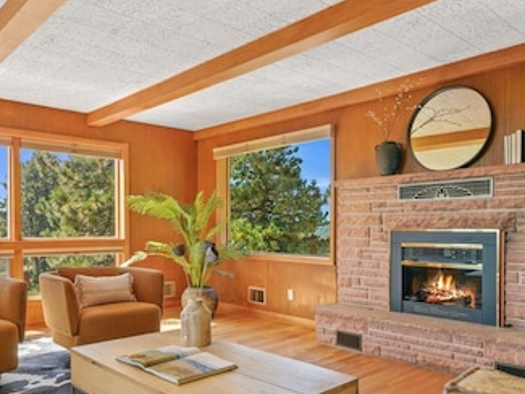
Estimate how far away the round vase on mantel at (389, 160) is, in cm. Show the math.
Edge pixels: (388, 140), (388, 176)
Real span ~ 32.7 cm
Apparent span = 176 - 140 = 36 px
Focal length ~ 480 px
Distance = focal length * real span / apparent span = 480 * 32.7 / 36 = 436.0 cm
